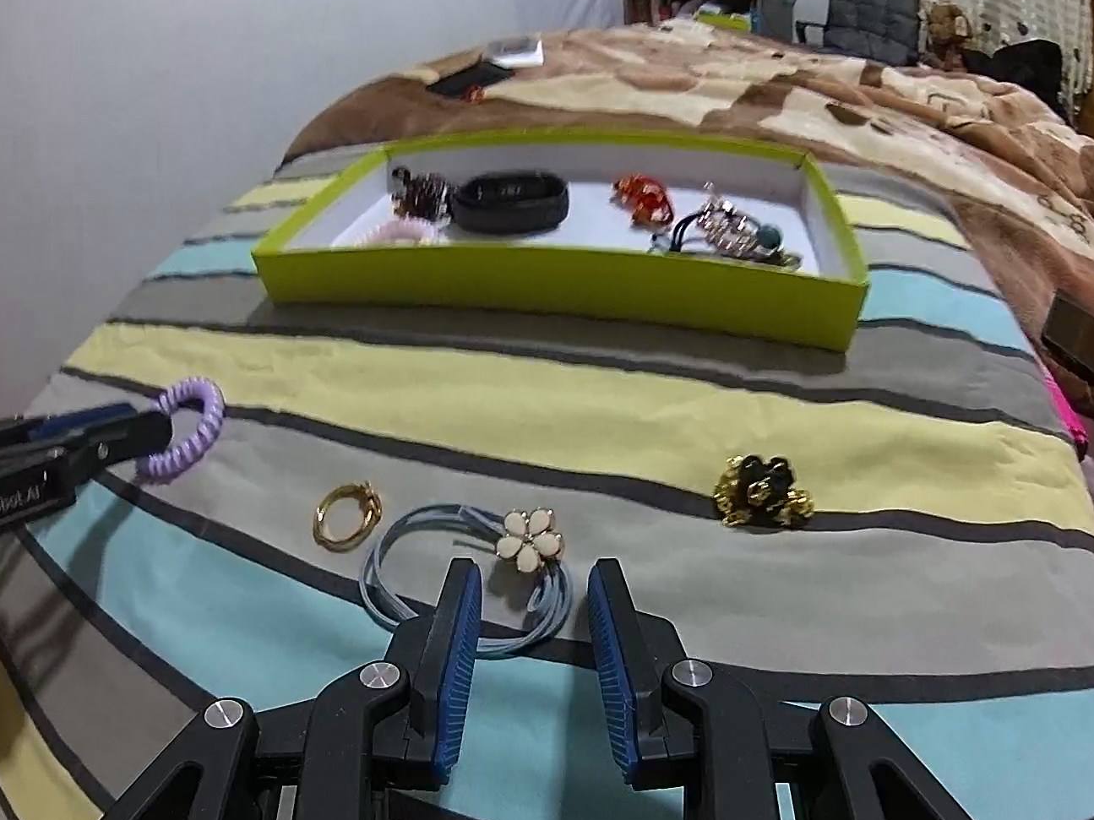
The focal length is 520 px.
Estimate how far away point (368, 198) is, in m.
0.306
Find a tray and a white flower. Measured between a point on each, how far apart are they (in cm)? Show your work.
Tray: pixel (597, 265), depth ≈ 18.0 cm
White flower: pixel (531, 543), depth ≈ 12.7 cm
Difference in the image plane ≈ 9.3 cm
Depth difference = 18.0 - 12.7 = 5.3 cm
Total distance = √(difference in the image plane² + depth difference²) = √(9.3² + 5.3²) = 10.7 cm
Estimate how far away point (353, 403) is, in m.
0.185
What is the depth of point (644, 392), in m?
0.171
